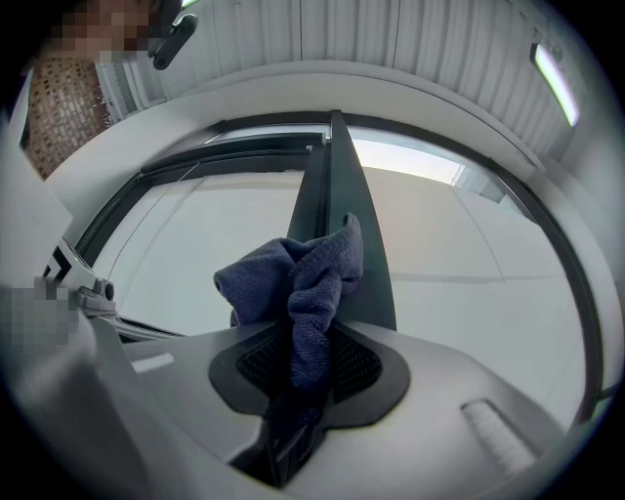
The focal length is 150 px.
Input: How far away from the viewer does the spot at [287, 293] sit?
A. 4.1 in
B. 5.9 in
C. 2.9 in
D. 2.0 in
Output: A. 4.1 in
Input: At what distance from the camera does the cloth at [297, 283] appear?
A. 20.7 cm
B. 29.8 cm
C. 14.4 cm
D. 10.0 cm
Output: D. 10.0 cm
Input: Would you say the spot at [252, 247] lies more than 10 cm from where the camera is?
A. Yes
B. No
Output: A. Yes
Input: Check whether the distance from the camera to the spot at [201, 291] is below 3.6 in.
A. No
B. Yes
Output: A. No
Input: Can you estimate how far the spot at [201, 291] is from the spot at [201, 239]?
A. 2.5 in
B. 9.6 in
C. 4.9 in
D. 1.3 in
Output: C. 4.9 in
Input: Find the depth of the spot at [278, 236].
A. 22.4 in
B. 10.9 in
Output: B. 10.9 in
